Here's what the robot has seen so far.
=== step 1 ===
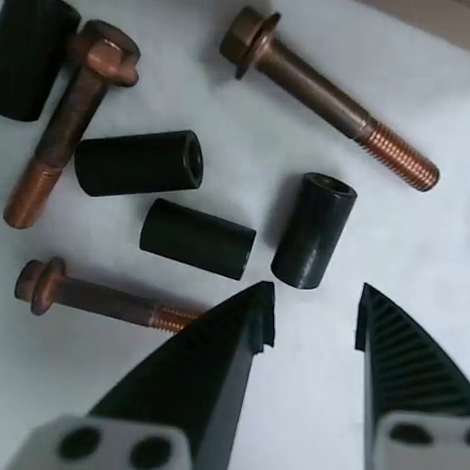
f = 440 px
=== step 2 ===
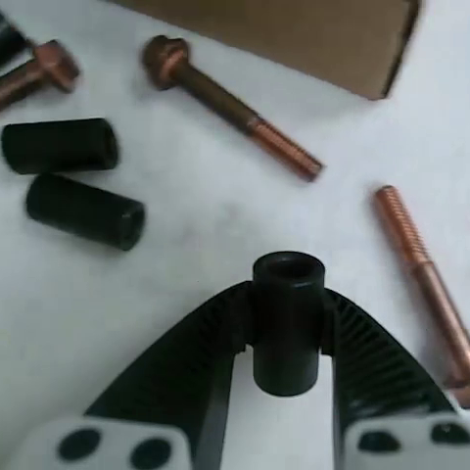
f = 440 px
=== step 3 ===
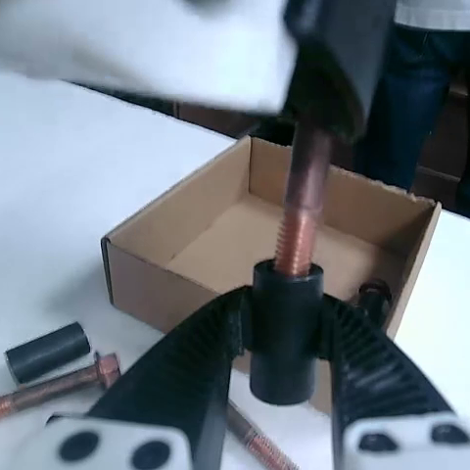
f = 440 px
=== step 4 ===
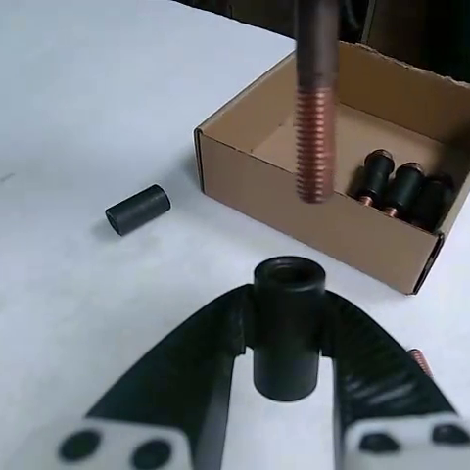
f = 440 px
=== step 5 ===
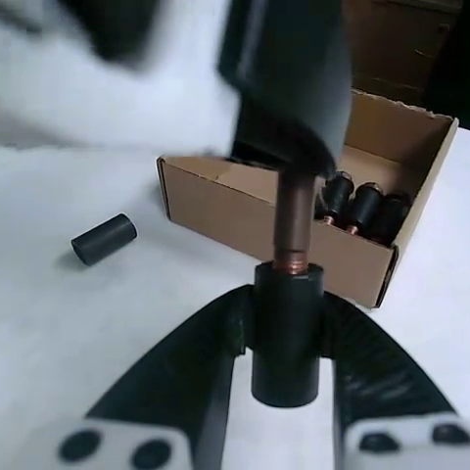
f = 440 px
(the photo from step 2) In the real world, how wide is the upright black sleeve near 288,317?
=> 1.9 cm
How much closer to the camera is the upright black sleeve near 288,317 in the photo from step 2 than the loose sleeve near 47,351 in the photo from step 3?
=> 10.3 cm
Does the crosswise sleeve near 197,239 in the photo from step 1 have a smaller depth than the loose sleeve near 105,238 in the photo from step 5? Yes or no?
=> yes
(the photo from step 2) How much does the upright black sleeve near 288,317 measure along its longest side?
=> 4.2 cm
